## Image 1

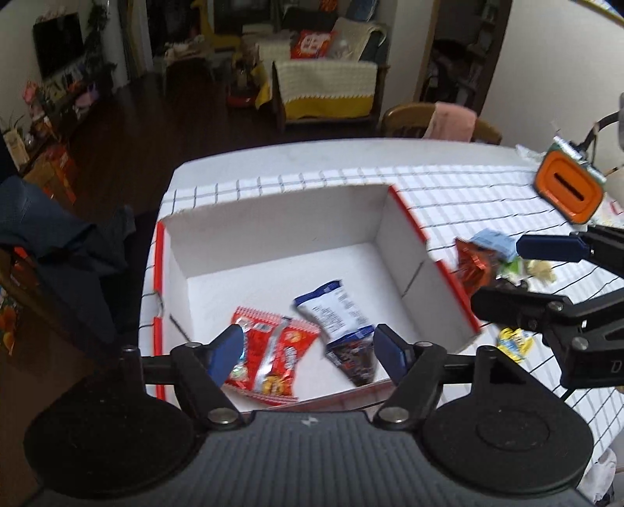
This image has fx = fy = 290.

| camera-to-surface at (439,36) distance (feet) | 8.5 |
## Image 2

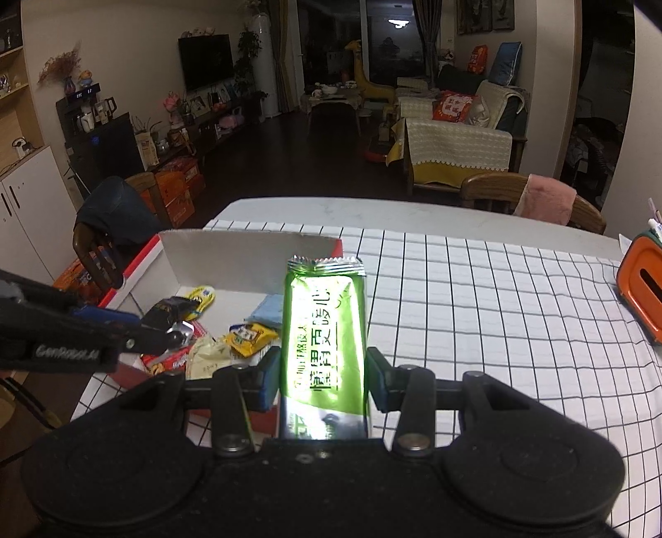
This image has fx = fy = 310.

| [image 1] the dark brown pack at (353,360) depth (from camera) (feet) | 0.9 |
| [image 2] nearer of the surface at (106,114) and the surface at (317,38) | surface at (106,114) |
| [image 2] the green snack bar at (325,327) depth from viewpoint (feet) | 0.5 |
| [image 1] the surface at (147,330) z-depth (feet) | 1.0 |
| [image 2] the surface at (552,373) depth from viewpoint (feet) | 1.0 |
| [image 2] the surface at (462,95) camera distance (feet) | 6.3 |
